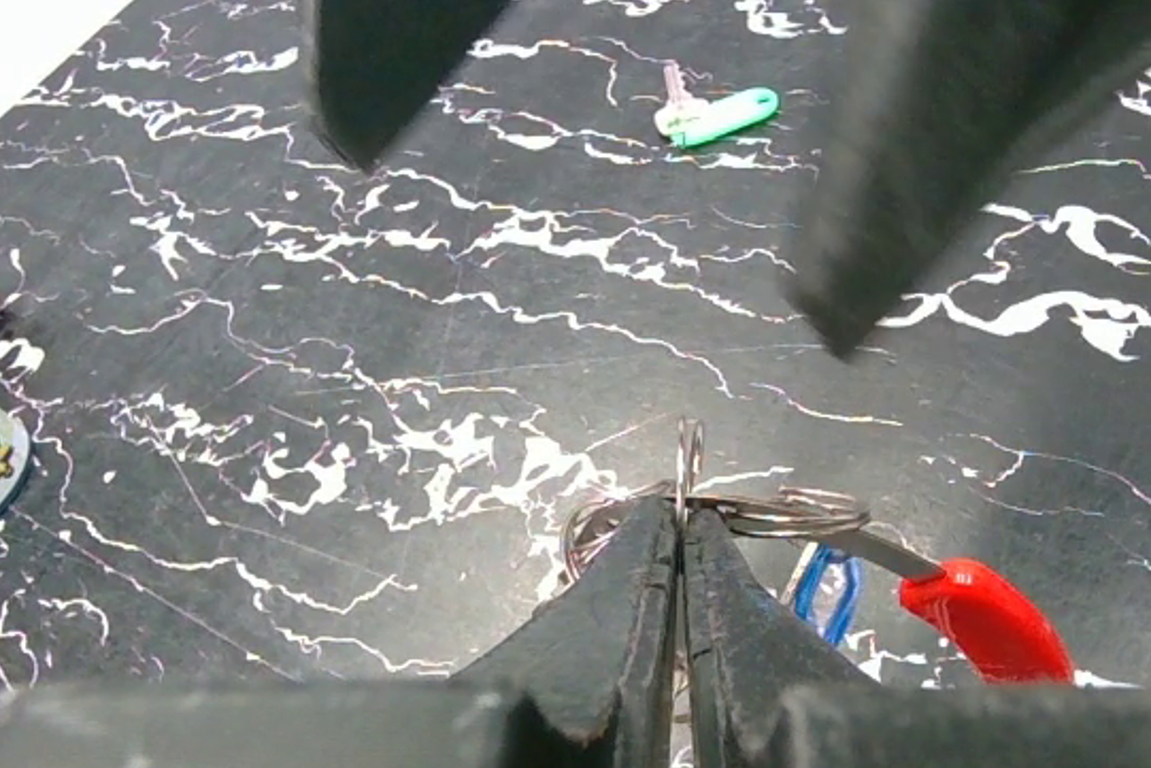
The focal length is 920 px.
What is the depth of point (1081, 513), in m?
0.27
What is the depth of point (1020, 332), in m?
0.31
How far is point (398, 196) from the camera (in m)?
0.42
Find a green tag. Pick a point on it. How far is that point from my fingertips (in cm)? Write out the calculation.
Where the fingertips would meet: at (679, 523), depth ≈ 14.9 cm
Green tag: at (739, 111), depth ≈ 39.7 cm
Forward = object depth − fingertip depth = 39.7 − 14.9 = 24.8 cm
Right of the fingertips ≈ 2.2 cm
Down from the fingertips ≈ -14.8 cm
Straight-line distance = √(forward² + right² + down²) = √(24.8² + 2.2² + (-14.8)²) = 29.0 cm
